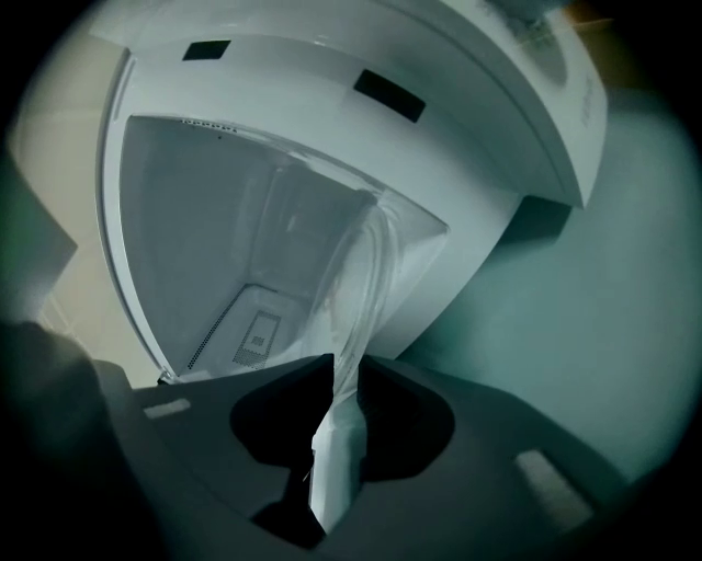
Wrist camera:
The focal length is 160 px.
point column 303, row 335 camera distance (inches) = 11.9
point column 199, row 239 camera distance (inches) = 6.0
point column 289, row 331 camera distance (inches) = 12.8
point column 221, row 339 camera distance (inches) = 9.1
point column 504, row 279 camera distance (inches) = 2.9
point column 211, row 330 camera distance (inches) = 8.8
